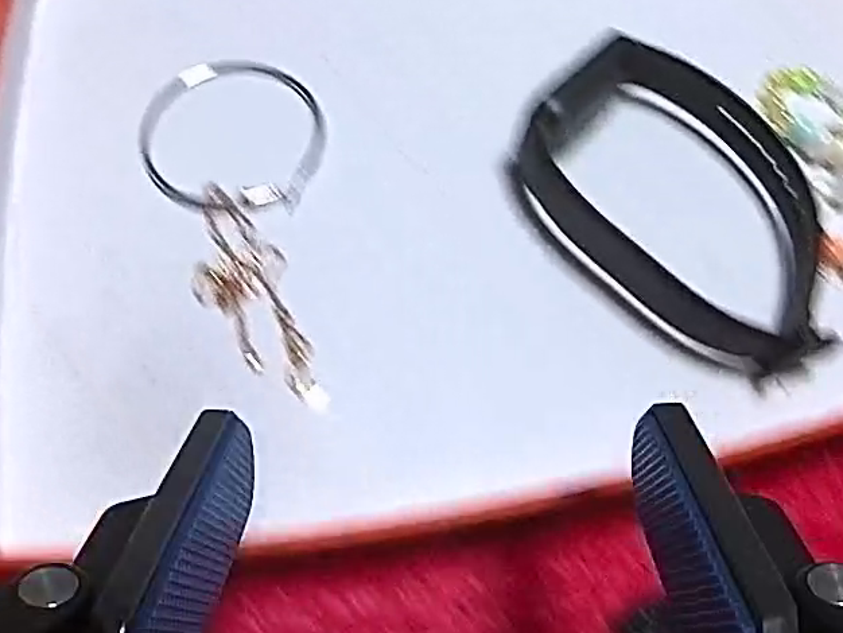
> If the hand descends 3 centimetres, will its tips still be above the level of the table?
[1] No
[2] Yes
2
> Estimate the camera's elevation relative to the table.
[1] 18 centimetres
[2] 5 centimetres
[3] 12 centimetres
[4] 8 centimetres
1
